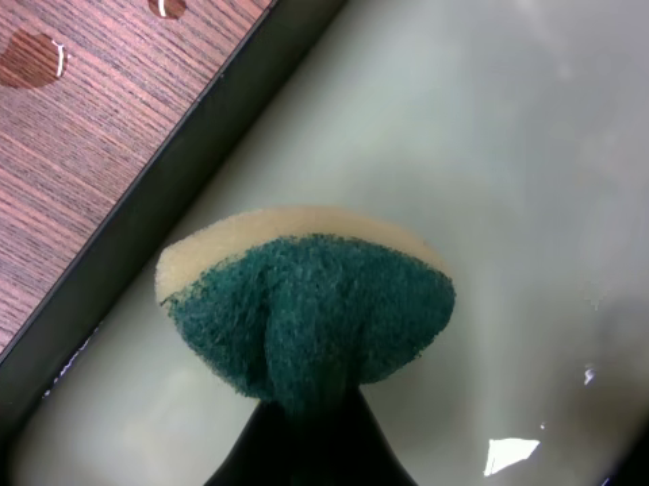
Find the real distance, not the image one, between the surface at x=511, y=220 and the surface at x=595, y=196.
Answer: 3.1 centimeters
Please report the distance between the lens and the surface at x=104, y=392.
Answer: 12.8 centimeters
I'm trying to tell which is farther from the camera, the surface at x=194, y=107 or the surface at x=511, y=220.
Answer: The surface at x=511, y=220
